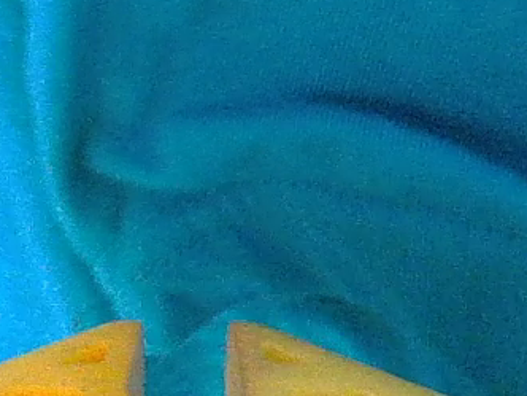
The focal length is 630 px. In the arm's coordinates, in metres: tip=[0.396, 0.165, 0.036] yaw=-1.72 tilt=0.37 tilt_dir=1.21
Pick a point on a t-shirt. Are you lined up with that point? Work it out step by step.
T-shirt: pixel (196, 177)
Spot straight below the gripper: (211, 304)
Error right in the picture: about -0.004 m
Error up in the picture: about 0.024 m
Picture right, in the arm's axes = (cos(yaw), sin(yaw)) = (cos(-1.72), sin(-1.72)) = (-0.149, -0.989)
Picture up, in the arm's axes = (-sin(yaw), cos(yaw)) = (0.989, -0.149)
Move = error right * picture right + error up * picture up = -0.004 * (-0.149, -0.989) + 0.024 * (0.989, -0.149) = (0.024, 0.000) m
New position = tip + move = (0.396, 0.165) + (0.024, 0.000) = (0.420, 0.165) m
Length of the move = sqrt(0.024^2 + 0.000^2) = 0.024 m
Lined up (within 0.02 m)? 0.024 >= 0.02, so no
